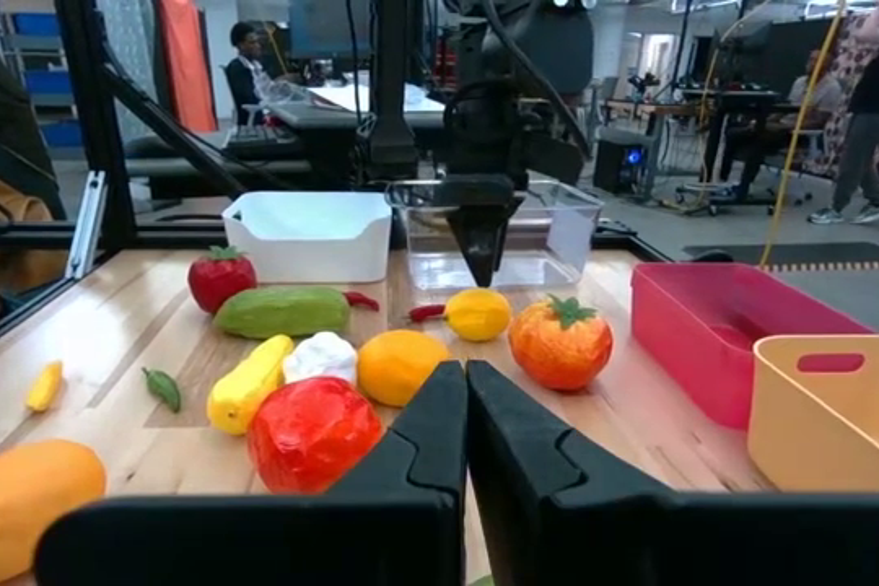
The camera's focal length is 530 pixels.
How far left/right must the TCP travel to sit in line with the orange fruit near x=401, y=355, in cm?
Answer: 2.1 cm to the left
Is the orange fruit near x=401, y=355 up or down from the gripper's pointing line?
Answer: Down
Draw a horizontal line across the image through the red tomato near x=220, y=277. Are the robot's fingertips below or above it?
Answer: Below
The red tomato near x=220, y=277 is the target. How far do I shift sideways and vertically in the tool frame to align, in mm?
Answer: 199 mm to the left, 104 mm down
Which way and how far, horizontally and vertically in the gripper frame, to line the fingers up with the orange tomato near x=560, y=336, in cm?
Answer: 10.0 cm to the right, 11.3 cm down
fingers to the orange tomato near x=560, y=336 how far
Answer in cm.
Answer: About 31.0 cm
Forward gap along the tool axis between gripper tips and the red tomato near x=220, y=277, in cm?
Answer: About 38.4 cm
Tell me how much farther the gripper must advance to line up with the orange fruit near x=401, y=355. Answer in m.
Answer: About 0.249 m
